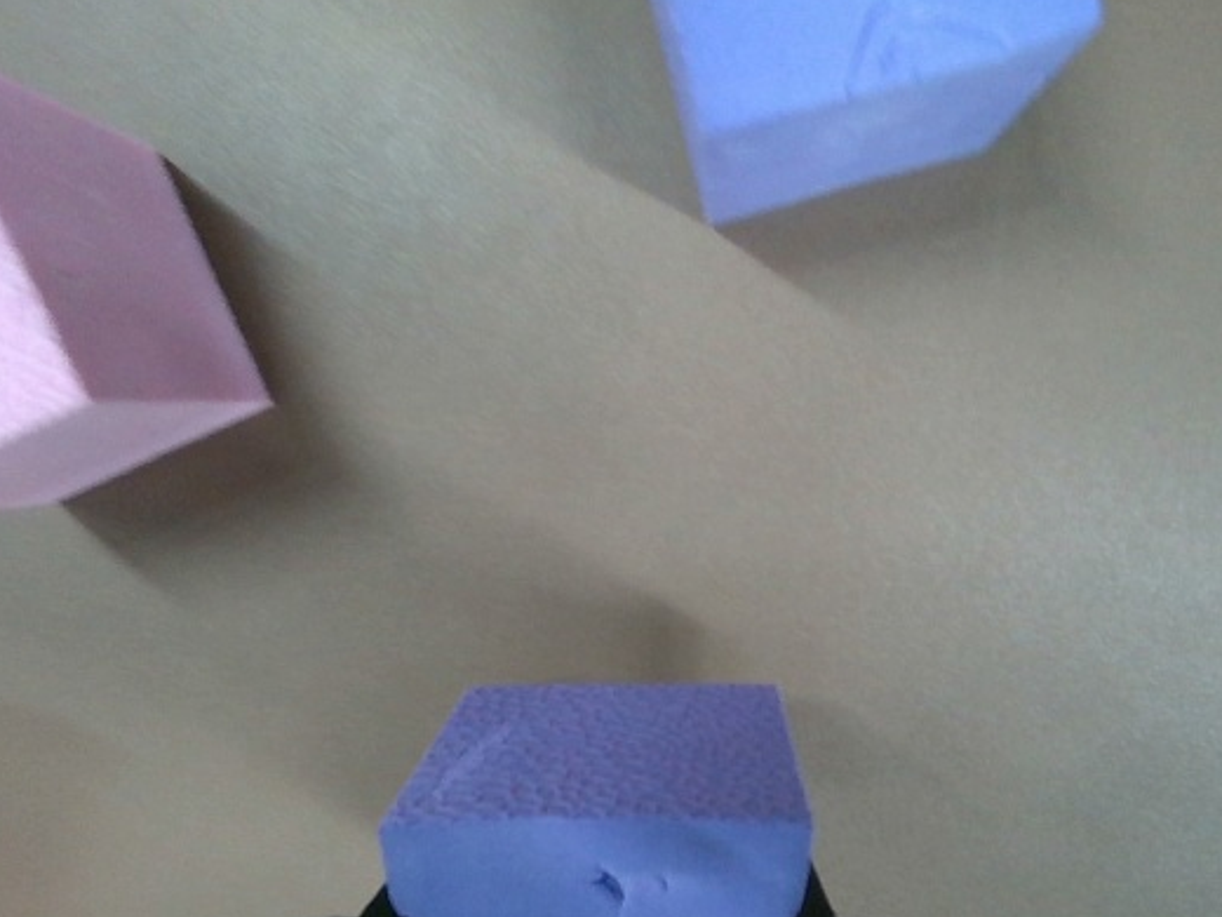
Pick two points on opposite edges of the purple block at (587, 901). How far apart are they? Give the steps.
Physical size ≈ 5.7 cm
Opposite edges: (395, 901), (800, 901)
Apparent size = 800 - 395 = 405 px
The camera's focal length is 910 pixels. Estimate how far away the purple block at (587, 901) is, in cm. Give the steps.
Distance from the camera = focal length × physical size / apparent size = 910 × 5.7 / 405 = 12.8 cm
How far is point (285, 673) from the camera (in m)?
0.216
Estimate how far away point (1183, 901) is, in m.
0.211
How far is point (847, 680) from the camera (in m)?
0.208
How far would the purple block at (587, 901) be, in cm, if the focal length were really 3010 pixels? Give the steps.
Distance from the camera = focal length × physical size / apparent size = 3010 × 5.7 / 405 = 42.4 cm
